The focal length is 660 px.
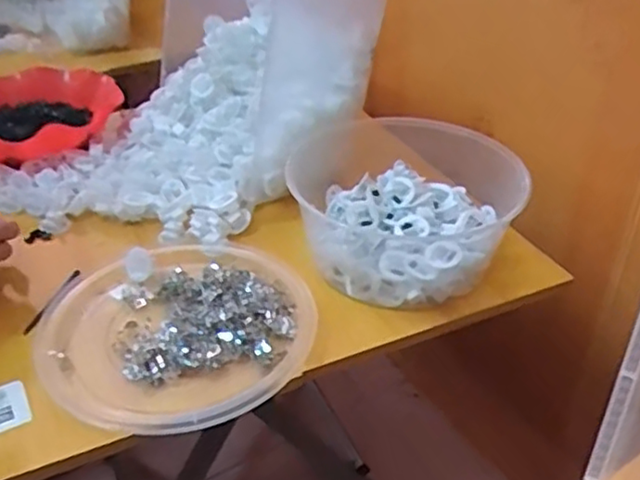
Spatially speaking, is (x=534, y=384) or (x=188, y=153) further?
(x=534, y=384)

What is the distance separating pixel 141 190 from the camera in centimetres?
78.3

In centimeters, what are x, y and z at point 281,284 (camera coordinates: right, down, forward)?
(-3.8, 4.3, 64.9)

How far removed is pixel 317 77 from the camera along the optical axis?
76.7cm

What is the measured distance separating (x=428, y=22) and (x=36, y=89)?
23.67 inches

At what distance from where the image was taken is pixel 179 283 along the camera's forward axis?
0.643 m

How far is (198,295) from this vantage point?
630 millimetres

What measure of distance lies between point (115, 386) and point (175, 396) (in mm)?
51

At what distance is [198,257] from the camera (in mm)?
691

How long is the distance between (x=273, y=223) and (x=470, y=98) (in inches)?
19.28

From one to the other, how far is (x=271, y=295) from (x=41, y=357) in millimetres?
209

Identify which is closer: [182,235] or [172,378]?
[172,378]

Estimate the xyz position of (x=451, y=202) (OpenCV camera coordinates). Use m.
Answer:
(0.137, -0.039, 0.694)

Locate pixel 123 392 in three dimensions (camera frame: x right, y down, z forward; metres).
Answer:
(-0.161, 0.125, 0.546)

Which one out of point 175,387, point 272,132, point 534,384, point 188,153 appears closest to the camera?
point 175,387

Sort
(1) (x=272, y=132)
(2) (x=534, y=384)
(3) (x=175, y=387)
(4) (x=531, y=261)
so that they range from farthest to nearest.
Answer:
(2) (x=534, y=384) → (1) (x=272, y=132) → (4) (x=531, y=261) → (3) (x=175, y=387)

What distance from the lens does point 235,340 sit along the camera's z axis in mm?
576

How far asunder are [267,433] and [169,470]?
17.8cm

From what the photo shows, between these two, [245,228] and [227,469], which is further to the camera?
[227,469]

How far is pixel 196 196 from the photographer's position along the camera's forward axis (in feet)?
2.540

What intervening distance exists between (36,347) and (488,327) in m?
0.766

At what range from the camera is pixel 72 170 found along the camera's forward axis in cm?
79.7

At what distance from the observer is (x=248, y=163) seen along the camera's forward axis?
77.1 cm
